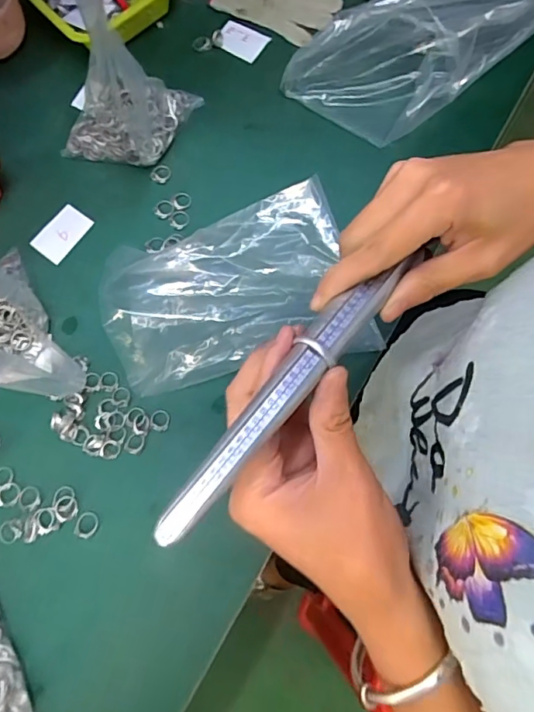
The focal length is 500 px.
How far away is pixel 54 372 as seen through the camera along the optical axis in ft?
1.961

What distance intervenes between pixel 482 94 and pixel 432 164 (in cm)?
56.7

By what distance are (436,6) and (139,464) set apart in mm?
688

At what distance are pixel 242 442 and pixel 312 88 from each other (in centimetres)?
62.3

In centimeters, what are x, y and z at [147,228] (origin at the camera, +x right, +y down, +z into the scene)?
(-16.4, -17.8, 65.0)

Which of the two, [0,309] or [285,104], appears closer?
[0,309]

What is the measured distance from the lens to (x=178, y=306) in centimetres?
60.6

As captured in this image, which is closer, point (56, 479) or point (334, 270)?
point (334, 270)

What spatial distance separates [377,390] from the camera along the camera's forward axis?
44.7cm

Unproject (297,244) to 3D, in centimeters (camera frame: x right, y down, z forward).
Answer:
(3.4, -14.2, 59.9)

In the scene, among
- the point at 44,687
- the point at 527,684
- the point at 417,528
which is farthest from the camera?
the point at 44,687

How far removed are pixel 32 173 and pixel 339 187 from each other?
439 mm

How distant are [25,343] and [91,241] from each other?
6.31 inches

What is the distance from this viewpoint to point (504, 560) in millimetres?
200

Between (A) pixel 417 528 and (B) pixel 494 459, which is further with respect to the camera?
(A) pixel 417 528

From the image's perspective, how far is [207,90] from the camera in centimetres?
69.4

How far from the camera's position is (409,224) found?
223mm

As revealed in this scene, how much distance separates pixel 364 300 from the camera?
0.778 ft

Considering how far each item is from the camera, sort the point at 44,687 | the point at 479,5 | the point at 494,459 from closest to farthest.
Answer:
1. the point at 494,459
2. the point at 44,687
3. the point at 479,5

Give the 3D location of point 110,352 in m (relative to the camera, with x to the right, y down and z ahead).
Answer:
(-0.197, -0.011, 0.620)

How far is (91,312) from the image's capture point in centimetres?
63.8

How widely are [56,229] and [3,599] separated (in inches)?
17.26

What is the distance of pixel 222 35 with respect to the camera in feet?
2.304
